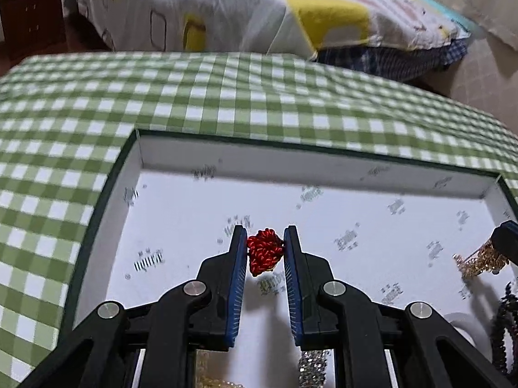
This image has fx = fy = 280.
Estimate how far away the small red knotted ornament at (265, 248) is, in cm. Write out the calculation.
Physical span: about 1.9 cm
Endpoints: (263, 229), (268, 271)
Span in pixels = sqrt((268 - 263)^2 + (271 - 229)^2) = 42 px
Depth = focal length * physical span / span in pixels = 280 * 1.9 / 42 = 12.7 cm
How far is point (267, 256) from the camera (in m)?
0.12
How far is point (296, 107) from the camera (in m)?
0.26
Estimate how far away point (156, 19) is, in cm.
60.9
